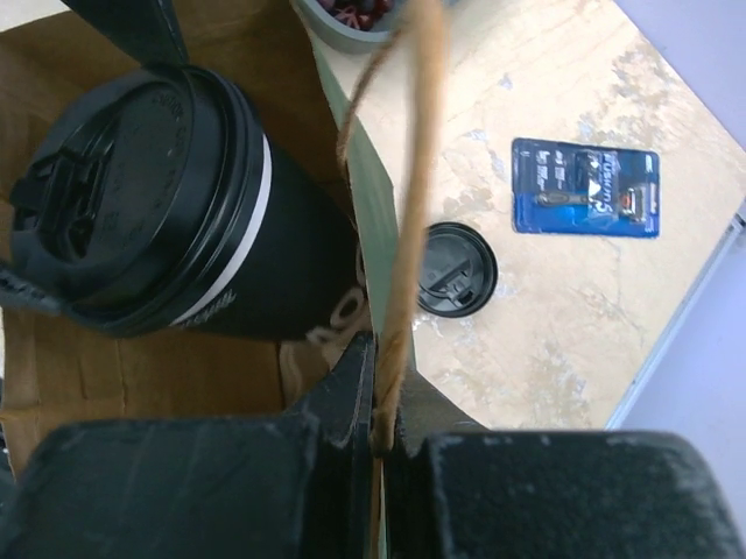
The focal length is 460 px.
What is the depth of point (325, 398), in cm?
8.9
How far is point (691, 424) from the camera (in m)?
0.504
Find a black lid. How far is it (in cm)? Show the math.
Location: (459, 267)
Opposite edges: (450, 317), (468, 228)
Size in the image = √((468 − 450)² + (317 − 228)²) = 91 px
Actual size ≈ 8.9 cm
Depth = focal length × actual size / size in the image = 460 × 8.9 / 91 = 45.0 cm
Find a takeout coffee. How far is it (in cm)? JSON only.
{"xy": [164, 216], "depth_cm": 11.6}
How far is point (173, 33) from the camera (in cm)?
13.5
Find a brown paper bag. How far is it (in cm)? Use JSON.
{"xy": [68, 373], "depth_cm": 17.1}
